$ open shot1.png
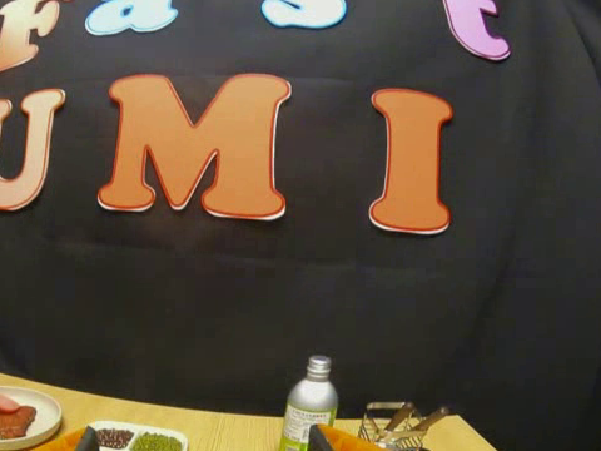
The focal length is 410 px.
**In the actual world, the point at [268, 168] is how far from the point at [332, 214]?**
6.2 inches

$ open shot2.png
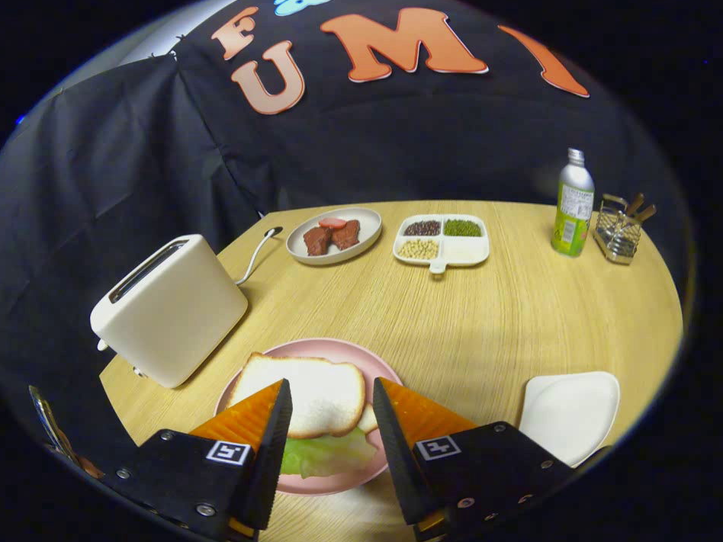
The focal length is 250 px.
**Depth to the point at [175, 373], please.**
9.7 inches

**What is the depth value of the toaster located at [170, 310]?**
9.6 inches

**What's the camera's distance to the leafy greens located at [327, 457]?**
6.0 inches

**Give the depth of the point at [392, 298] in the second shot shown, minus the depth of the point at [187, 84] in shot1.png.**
-18.1 inches

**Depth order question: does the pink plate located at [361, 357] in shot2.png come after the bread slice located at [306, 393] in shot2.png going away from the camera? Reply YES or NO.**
YES

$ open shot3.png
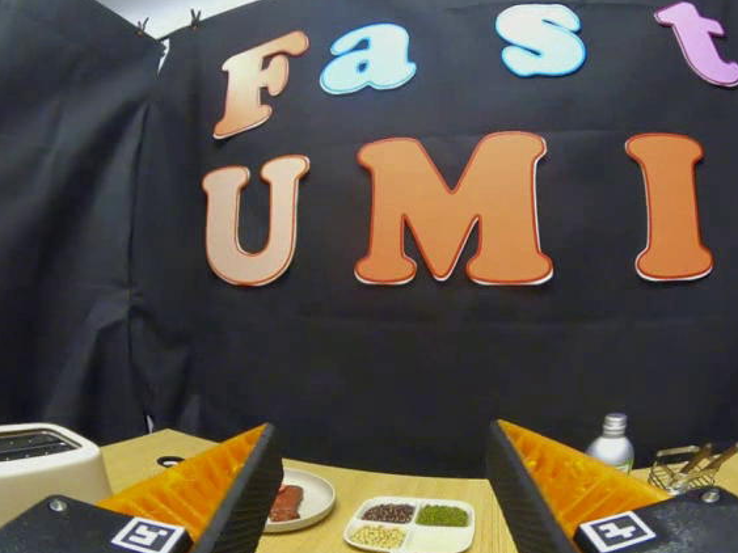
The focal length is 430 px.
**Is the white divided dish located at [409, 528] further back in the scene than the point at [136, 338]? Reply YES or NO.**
NO

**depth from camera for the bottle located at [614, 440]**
16.1 inches

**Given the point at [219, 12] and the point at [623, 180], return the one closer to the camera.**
the point at [623, 180]

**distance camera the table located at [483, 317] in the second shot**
11.0 inches

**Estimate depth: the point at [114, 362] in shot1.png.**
30.5 inches

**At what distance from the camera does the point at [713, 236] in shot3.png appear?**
24.2 inches

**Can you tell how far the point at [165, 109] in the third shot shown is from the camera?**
46.4 inches

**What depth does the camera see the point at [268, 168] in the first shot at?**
30.9 inches

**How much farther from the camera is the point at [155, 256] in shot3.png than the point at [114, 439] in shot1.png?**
26.3 inches

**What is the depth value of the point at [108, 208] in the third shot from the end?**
31.2 inches

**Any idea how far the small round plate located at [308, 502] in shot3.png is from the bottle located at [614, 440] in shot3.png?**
16.7 inches

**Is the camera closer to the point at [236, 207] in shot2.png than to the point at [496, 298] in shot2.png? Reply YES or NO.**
NO

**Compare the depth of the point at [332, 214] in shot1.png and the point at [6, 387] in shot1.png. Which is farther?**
the point at [332, 214] in shot1.png

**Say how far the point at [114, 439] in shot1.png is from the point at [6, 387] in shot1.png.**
9.7 inches

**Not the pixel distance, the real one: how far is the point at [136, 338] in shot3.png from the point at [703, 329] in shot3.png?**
54.1 inches

